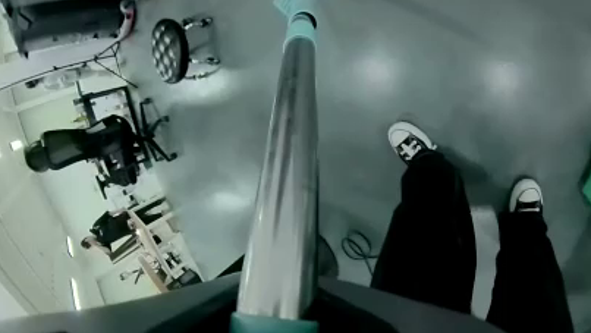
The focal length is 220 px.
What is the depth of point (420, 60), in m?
0.576
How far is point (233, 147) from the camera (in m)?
1.339
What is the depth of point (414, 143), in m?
0.622
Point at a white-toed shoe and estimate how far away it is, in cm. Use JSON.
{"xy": [408, 141], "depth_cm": 63.0}
